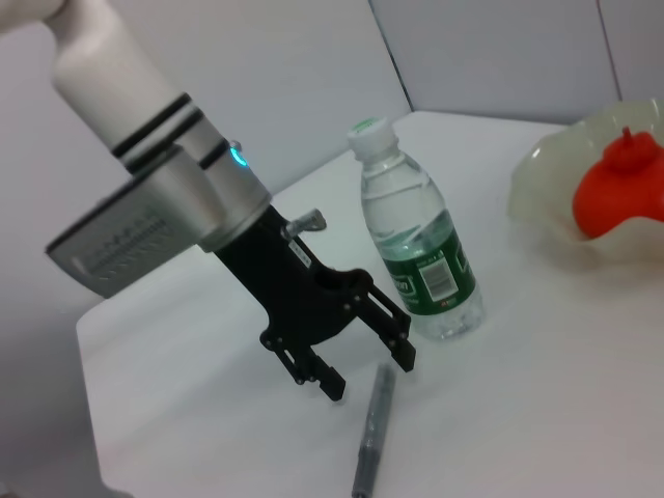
The camera is separated from the stick at x=371, y=436 by 42 centimetres.
Taking depth into account, the spot at pixel x=584, y=142 and the stick at x=371, y=436 are 34 centimetres apart.
From the viewpoint of this photo, the spot at pixel x=131, y=259 is 37 centimetres away.
From the viewpoint of this photo, the spot at pixel x=568, y=404 is 39 centimetres away.
The depth at the spot at pixel x=339, y=62 is 94 centimetres.
The depth at the spot at pixel x=85, y=227 is 36 centimetres.
